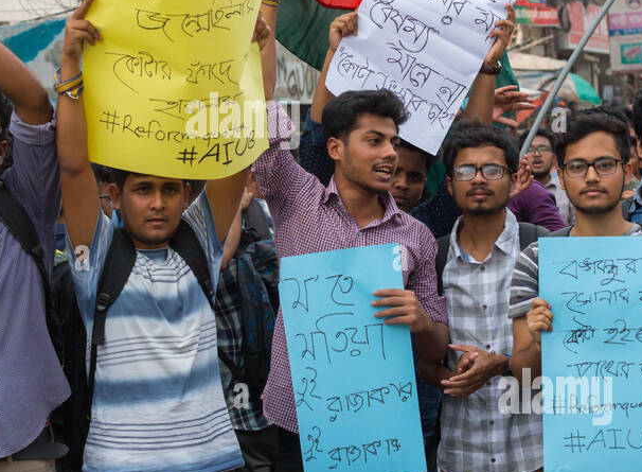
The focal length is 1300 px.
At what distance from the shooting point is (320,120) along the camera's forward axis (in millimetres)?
4739

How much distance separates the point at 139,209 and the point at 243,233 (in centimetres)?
103

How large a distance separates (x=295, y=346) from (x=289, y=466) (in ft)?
1.40

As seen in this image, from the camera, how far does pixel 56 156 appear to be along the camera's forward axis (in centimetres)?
402

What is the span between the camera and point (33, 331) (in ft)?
12.9

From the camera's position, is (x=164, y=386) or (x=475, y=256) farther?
(x=475, y=256)

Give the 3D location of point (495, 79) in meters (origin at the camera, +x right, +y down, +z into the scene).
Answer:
(0.70, -0.64, 5.28)

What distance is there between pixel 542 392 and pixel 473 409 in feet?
1.11

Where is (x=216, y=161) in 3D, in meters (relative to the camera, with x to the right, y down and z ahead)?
(-0.32, -0.23, 3.98)

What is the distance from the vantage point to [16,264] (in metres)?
3.94

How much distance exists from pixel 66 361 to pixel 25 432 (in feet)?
1.18

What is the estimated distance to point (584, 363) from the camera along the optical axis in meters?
4.12

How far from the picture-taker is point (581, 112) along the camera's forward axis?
4.43 metres

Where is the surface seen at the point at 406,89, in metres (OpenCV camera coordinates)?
(0.32, -0.55, 4.89)

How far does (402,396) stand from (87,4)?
62.0 inches

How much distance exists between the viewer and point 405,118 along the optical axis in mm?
4519

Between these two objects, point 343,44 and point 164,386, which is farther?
point 343,44

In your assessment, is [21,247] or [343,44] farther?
[343,44]

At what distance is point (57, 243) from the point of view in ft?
15.7

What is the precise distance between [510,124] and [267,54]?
357 inches

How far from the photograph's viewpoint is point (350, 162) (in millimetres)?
4347
